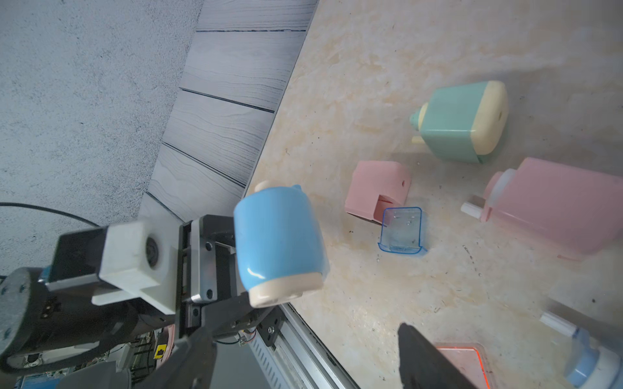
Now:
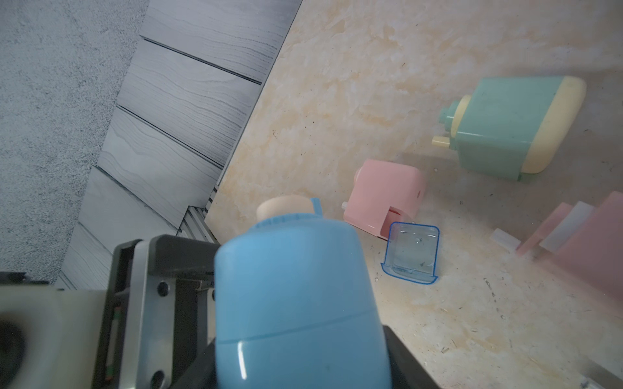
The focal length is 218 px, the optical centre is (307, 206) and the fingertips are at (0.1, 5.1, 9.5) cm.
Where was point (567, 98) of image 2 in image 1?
[491, 96]
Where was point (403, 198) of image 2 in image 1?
[389, 187]
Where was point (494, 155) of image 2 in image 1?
[451, 143]
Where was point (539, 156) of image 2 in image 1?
[481, 139]
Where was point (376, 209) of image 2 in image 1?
[368, 198]
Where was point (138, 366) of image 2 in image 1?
[200, 284]
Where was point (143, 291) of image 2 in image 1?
[198, 244]
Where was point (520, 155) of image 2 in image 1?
[468, 141]
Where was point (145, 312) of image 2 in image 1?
[200, 256]
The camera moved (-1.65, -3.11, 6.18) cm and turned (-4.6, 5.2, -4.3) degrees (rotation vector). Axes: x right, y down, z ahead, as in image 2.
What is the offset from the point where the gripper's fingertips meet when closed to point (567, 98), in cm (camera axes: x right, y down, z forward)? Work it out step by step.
In image 1: (491, 96)
Lens distortion: small
With the camera's turn undone = (491, 96) rotated by (4.6, -5.2, 4.3) degrees = (474, 95)
Disparity in x = 474 - 567 = -93 px
Pixels from centre = 474 - 307 = 167 px
Depth = (focal length * move right - pixels from centre * move ahead) / disparity = (218 * (-1.65) - 167 * 6.18) / (-93) = (-359.7 - 1032.06) / (-93) = -1391.76 / (-93) = 15.0 cm
Right of the camera ≈ 17.8 cm
Down from the camera ≈ -6.9 cm
From the fingertips = (right, down, depth) - fingertips = (17.8, -6.9, 15.0) - (0.1, 5.1, 9.5) = (17.7, -12.0, 5.5) cm
Would the fingertips close on that exact spot? no
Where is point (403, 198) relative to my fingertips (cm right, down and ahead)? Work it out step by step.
In image 1: (389, 187)
Lens distortion: small
With the camera's turn undone = (389, 187) rotated by (4.6, -5.2, 4.3) degrees = (370, 175)
Disparity in x = 370 - 403 = -33 px
Pixels from centre = 370 - 307 = 63 px
Depth = (focal length * move right - pixels from centre * move ahead) / disparity = (218 * (-1.65) - 63 * 6.18) / (-33) = (-359.7 - 389.34) / (-33) = -749.04 / (-33) = 22.7 cm
Right of the camera = (x - centre x) * depth / focal length = (403 - 307) * 22.7 / 218 = 10.0 cm
Down from the camera = (y - centre y) * depth / focal length = (198 - 206) * 22.7 / 218 = -0.8 cm
From the fingertips = (right, down, depth) - fingertips = (10.0, -0.8, 22.7) - (0.1, 5.1, 9.5) = (9.9, -5.9, 13.2) cm
Would the fingertips close on that exact spot? no
